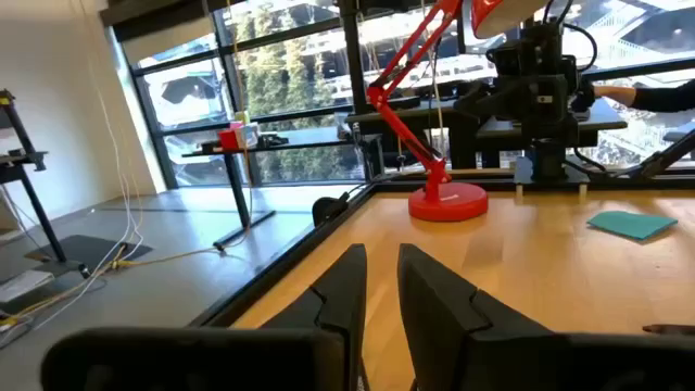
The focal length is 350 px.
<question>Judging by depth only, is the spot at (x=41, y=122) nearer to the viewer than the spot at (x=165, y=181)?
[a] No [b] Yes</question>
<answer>b</answer>
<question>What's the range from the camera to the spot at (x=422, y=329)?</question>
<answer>0.3 feet</answer>
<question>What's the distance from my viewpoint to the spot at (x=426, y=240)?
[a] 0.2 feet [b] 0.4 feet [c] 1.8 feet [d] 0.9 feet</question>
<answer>c</answer>
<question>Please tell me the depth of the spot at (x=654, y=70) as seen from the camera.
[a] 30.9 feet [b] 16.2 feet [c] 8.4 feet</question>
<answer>c</answer>
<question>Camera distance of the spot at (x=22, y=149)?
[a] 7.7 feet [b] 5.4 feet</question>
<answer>a</answer>
